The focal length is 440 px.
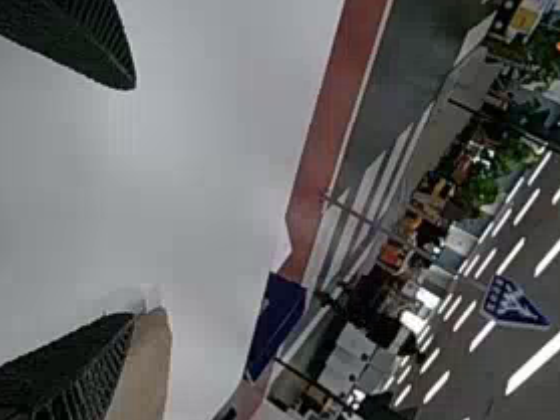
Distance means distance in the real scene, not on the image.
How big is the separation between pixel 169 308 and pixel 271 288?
1.99 metres

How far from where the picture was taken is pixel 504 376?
5221 millimetres

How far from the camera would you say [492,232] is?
1015.0cm

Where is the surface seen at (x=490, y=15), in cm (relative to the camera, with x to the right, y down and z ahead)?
(332.5, -307.6, 654.2)

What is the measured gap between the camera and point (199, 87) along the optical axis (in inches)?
13.18

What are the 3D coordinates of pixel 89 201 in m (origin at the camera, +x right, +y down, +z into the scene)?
(-0.128, -0.006, 0.302)

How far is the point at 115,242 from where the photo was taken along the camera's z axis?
0.35 meters

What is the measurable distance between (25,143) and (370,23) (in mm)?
2958

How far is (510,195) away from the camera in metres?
10.10

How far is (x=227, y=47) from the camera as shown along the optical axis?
13.24 inches

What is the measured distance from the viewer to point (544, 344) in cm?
474.9

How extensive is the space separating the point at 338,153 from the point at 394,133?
5.243ft

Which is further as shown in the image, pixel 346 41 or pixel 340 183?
pixel 340 183

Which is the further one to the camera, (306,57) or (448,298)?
(448,298)

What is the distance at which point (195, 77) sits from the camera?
325 mm

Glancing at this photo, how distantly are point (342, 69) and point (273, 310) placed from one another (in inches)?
63.77

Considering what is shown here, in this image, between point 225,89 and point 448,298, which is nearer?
point 225,89
